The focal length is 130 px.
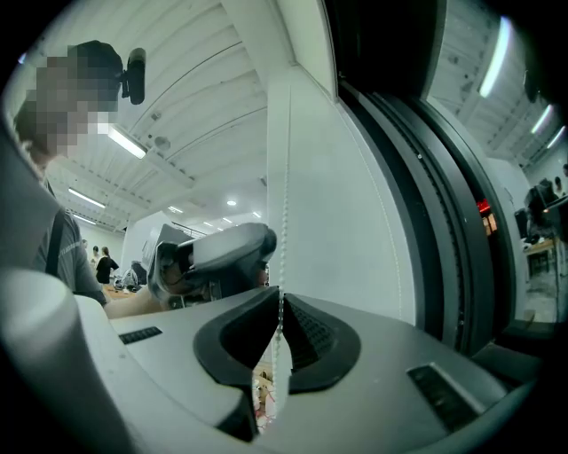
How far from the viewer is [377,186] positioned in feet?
0.68

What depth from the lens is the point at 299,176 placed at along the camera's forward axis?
26.4cm

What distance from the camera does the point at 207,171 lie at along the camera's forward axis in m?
1.84

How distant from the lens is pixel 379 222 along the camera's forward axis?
19.3 cm

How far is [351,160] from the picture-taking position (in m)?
0.24

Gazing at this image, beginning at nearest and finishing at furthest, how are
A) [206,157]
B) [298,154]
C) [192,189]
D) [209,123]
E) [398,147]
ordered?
1. [398,147]
2. [298,154]
3. [209,123]
4. [206,157]
5. [192,189]

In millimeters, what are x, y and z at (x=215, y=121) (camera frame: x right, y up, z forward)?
(-708, 1124, 1115)

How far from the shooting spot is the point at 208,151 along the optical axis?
1484 millimetres

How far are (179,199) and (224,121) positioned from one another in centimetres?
172.6

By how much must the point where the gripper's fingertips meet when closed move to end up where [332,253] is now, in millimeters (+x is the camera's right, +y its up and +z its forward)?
(87, 11, 98)

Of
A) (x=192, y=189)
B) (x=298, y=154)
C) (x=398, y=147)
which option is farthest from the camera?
(x=192, y=189)

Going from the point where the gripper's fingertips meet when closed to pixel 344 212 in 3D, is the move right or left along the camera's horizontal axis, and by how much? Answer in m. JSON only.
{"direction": "right", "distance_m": 0.114}

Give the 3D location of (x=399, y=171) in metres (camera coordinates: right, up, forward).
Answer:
(0.203, 0.096, 0.178)

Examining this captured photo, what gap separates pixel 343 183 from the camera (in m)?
0.23

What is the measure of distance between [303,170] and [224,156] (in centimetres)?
178.0

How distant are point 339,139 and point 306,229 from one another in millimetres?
227

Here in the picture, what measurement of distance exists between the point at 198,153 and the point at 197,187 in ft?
2.01

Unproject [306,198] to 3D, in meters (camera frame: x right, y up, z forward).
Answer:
(0.046, 0.054, 0.245)

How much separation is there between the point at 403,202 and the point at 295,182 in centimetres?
19.6

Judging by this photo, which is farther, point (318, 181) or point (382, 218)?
point (318, 181)

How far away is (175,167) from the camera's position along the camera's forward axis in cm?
163.0

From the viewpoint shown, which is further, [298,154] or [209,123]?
[209,123]

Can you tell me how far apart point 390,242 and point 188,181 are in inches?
101.67

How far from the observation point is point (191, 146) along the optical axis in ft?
4.46

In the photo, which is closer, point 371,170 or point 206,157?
point 371,170

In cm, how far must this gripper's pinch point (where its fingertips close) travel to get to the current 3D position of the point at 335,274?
12.6
